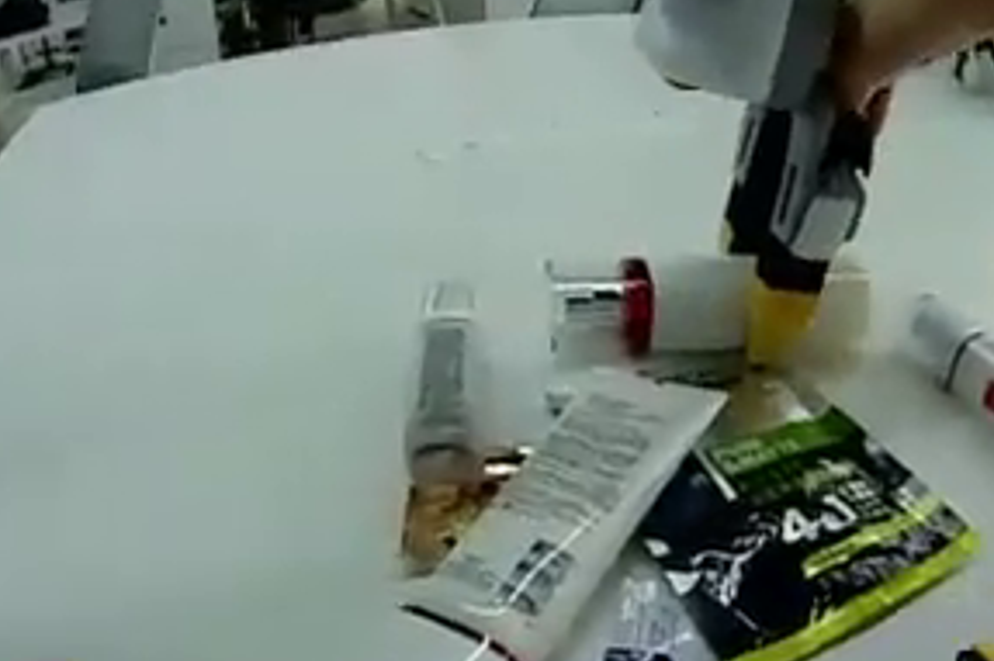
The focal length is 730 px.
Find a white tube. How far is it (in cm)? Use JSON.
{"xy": [476, 628], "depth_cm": 19.3}
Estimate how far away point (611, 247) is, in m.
0.45
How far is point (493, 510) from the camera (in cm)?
23.4
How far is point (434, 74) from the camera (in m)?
0.83
